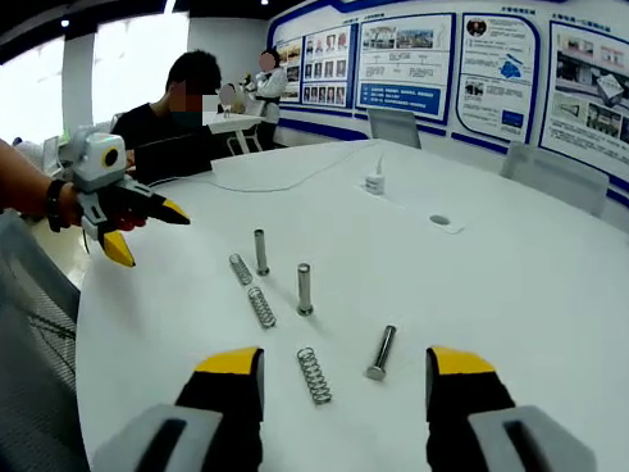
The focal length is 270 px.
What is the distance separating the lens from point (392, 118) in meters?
1.600

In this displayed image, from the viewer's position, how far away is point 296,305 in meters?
0.286

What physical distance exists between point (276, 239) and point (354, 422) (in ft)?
0.947

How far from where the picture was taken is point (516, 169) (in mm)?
758

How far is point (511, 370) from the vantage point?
7.32 inches

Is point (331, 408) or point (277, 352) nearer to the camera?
point (331, 408)

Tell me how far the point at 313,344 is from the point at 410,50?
268.5 centimetres

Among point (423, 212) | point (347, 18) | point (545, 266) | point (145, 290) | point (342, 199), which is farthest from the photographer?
point (347, 18)

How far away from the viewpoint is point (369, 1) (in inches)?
82.38

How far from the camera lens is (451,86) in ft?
5.934

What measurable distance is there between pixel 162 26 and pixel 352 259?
508.3 centimetres

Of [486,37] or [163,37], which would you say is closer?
[486,37]

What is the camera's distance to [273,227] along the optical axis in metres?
0.440

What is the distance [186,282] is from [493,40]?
239.4 cm

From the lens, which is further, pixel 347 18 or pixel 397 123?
pixel 347 18

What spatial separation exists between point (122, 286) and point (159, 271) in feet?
0.200

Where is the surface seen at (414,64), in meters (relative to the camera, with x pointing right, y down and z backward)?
(0.889, -1.592, -2.013)

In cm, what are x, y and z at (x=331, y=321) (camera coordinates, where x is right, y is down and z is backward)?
(1.6, 8.7, -26.7)

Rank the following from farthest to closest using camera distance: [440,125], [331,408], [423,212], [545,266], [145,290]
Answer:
[440,125]
[423,212]
[545,266]
[145,290]
[331,408]

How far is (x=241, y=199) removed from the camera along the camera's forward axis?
1.790 ft

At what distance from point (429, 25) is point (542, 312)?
256.7cm

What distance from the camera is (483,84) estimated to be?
5.114 feet

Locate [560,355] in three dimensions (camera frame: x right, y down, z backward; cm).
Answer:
(26.3, 13.9, -18.0)
